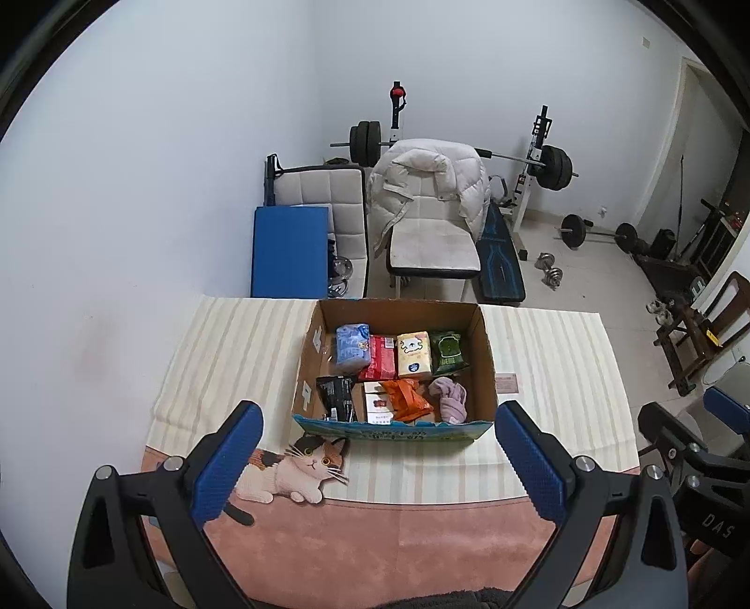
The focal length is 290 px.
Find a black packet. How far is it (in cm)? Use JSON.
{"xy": [334, 389], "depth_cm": 52.5}
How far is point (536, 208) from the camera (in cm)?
212.5
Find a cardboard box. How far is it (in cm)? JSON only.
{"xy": [389, 318], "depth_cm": 59.5}
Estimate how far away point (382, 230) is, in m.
1.425
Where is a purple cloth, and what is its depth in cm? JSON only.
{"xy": [451, 394], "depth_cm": 49.4}
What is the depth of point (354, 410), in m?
0.506
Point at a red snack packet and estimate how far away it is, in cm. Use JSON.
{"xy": [381, 368], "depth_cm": 55.0}
